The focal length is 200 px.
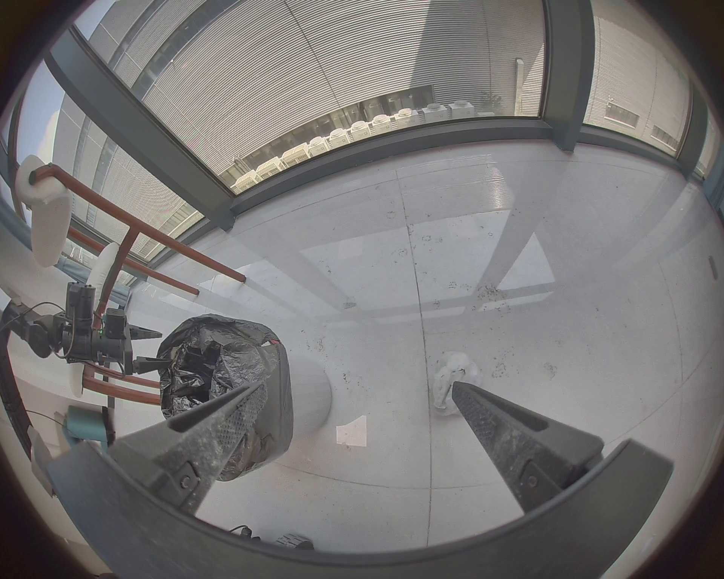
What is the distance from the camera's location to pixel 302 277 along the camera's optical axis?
0.542 metres

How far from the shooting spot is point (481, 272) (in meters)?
0.386

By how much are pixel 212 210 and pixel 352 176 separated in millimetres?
640

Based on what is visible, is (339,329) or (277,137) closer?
(339,329)

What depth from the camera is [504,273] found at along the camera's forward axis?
1.208 feet

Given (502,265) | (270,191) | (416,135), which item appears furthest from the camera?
(270,191)

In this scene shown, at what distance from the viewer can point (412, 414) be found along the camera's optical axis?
33.1cm

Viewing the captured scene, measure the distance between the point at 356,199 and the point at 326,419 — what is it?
0.616 m

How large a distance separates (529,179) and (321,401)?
822 millimetres

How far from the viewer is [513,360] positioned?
30.5 cm

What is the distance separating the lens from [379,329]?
0.416 meters

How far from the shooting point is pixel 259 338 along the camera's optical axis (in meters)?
0.222

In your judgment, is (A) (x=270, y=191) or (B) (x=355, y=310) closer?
(B) (x=355, y=310)

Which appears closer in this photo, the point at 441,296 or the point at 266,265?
the point at 441,296

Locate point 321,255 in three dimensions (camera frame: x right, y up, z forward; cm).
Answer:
(-11.7, 10.2, 54.9)

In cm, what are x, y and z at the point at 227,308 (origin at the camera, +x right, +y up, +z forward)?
(-48.0, -6.5, 60.8)

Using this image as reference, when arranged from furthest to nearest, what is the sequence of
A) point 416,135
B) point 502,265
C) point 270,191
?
point 270,191
point 416,135
point 502,265

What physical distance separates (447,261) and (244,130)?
0.840 metres

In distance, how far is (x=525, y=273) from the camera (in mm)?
350

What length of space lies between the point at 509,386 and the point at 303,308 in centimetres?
49.8

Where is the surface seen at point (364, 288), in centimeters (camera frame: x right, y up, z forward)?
(0.3, 0.4, 46.5)

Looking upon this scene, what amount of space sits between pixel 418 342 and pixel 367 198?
0.449m

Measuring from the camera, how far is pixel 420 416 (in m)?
0.324
